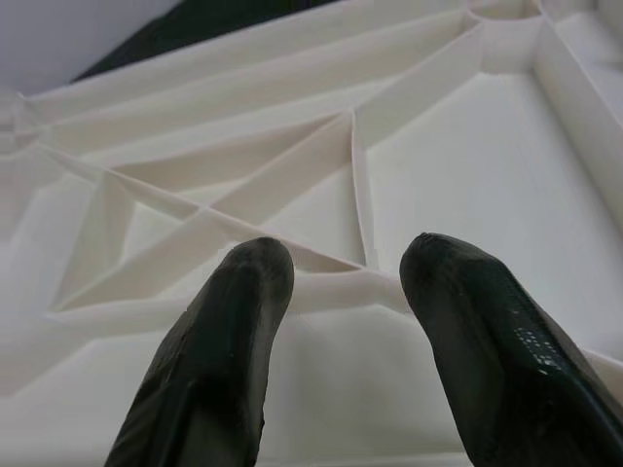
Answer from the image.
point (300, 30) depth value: 22.7 centimetres
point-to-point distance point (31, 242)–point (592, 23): 30.6 centimetres
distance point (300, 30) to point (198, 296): 20.1 centimetres
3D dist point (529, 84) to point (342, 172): 9.8 centimetres
